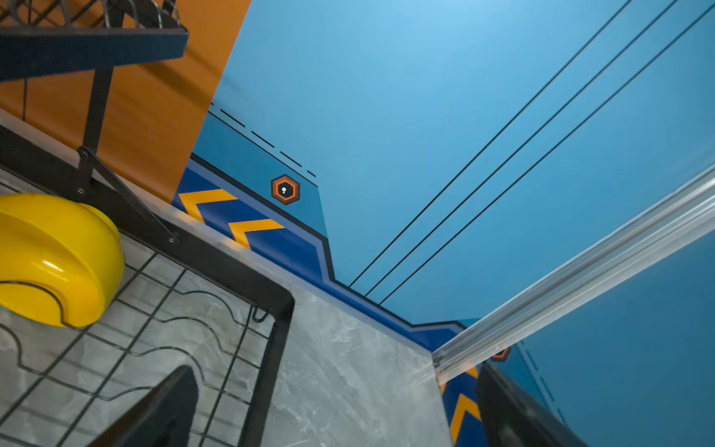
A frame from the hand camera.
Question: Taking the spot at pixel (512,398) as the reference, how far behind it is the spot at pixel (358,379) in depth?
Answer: 329 mm

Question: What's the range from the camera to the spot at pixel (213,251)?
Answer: 309 mm

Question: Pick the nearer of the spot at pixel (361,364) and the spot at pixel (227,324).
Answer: the spot at pixel (227,324)

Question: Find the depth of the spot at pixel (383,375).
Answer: 449 mm

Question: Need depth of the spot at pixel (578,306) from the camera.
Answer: 471 mm

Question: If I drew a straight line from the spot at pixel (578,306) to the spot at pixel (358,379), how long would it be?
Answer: 371 mm

